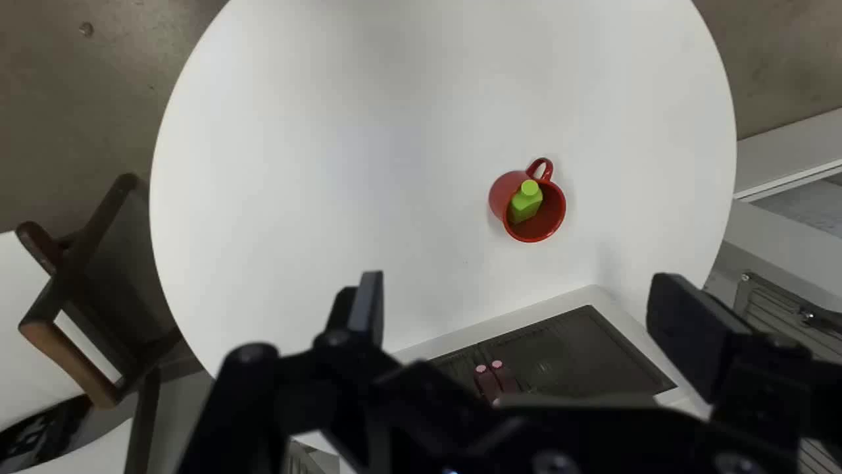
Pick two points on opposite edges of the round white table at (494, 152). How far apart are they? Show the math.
True span: about 83.3 cm
Edge pixels: (151, 195), (733, 123)
Span in the image = sqrt((733 - 151)^2 + (195 - 123)^2) = 586 px
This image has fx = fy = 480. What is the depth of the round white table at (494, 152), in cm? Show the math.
Depth = focal length * true span / span in the image = 480 * 83.3 / 586 = 68.2 cm
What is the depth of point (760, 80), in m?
1.636
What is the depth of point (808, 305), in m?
1.074
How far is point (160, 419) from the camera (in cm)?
130.4
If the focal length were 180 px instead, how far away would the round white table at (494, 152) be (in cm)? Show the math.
Depth = focal length * true span / span in the image = 180 * 83.3 / 586 = 25.6 cm
